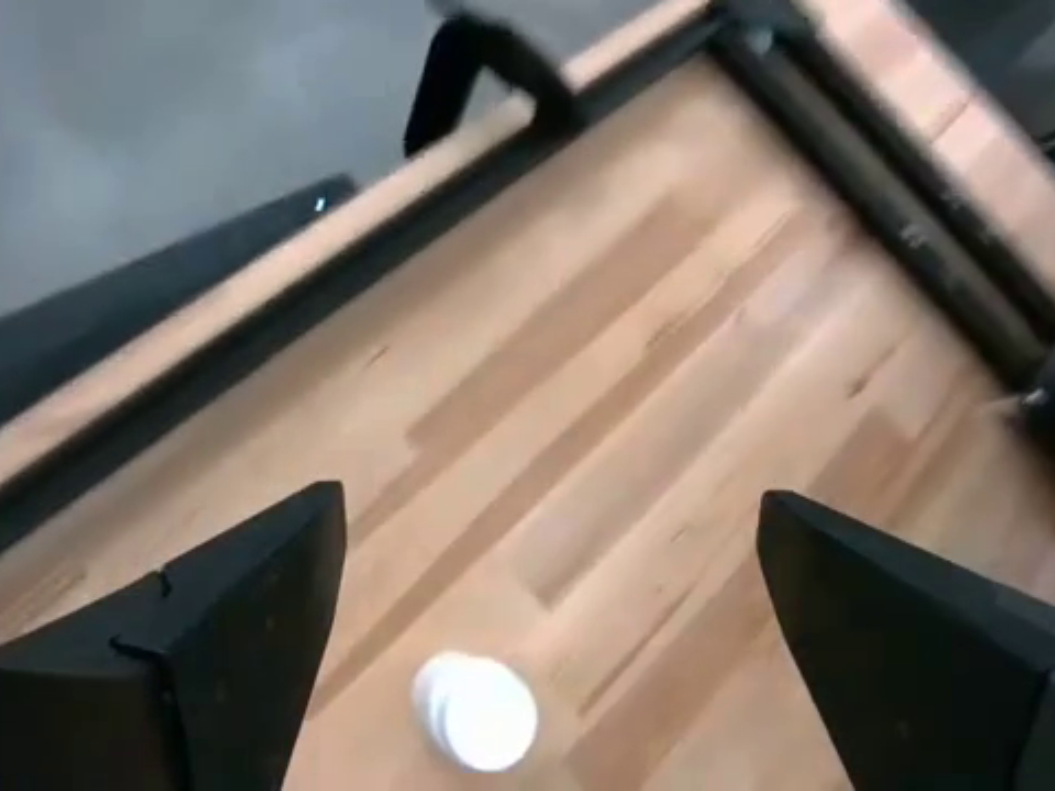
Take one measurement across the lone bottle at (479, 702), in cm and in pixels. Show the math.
Actual size: about 3.9 cm
Edge pixels: (442, 750), (509, 666)
Apparent size = sqrt((509 - 442)^2 + (750 - 666)^2) = 107 px
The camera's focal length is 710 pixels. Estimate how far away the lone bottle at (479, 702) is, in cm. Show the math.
Distance = focal length * actual size / apparent size = 710 * 3.9 / 107 = 25.9 cm
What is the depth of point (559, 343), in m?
0.399
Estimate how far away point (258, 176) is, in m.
1.292
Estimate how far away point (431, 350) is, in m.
0.377
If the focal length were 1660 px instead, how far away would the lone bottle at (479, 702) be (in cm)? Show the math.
Distance = focal length * actual size / apparent size = 1660 * 3.9 / 107 = 60.5 cm
